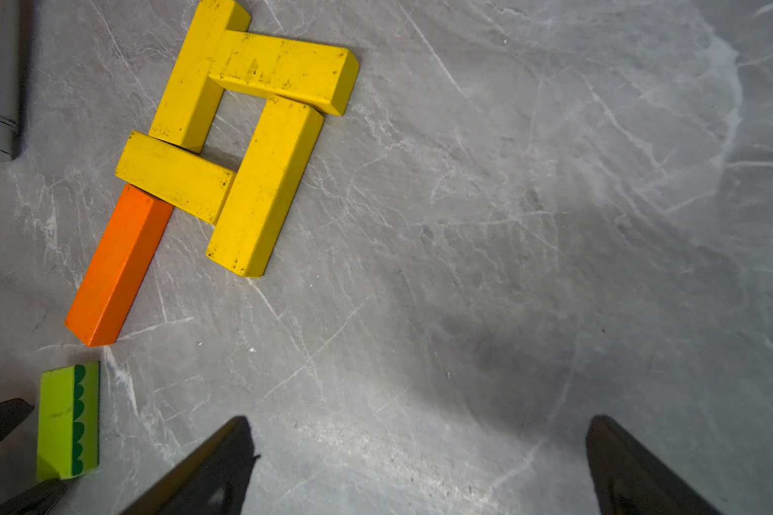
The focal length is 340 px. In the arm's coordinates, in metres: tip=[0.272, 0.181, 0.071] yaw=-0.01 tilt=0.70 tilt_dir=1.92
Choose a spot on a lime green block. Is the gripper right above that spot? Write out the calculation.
Lime green block: at (68, 385)
Where the gripper would land: (460, 390)
Gap right in the image ≈ -0.228 m
Gap up in the image ≈ -0.010 m
Image right, in the arm's axes = (cos(yaw), sin(yaw)) = (cos(-0.01), sin(-0.01)) = (1.000, -0.010)
Image up, in the arm's axes = (-sin(yaw), cos(yaw)) = (0.010, 1.000)
Move = gap right * image right + gap up * image up = -0.228 * (1.000, -0.010) + (-0.010) * (0.010, 1.000) = (-0.228, -0.008) m
Goal = tip + move = (0.272, 0.181) + (-0.228, -0.008) = (0.044, 0.173) m
Length of the move = sqrt((-0.228)^2 + (-0.008)^2) = 0.228 m
Lined up (within 0.02 m)? 0.228 >= 0.02, so no
